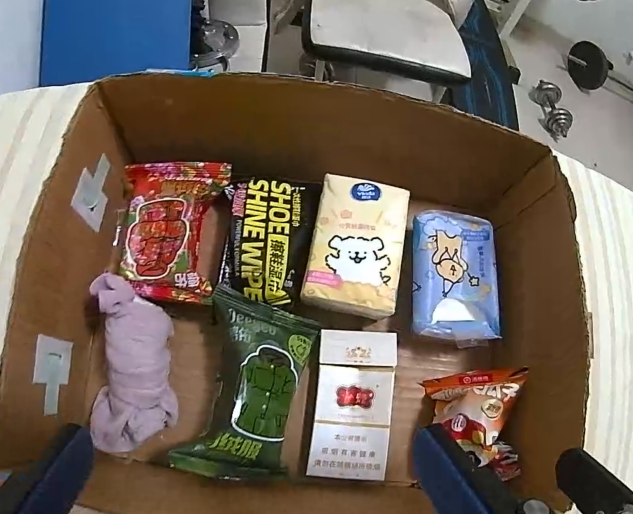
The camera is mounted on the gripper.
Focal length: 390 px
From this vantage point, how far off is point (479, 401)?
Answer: Close to 237 millimeters.
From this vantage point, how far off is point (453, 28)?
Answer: Close to 940 millimeters.
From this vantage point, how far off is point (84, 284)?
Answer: Close to 238 millimeters.
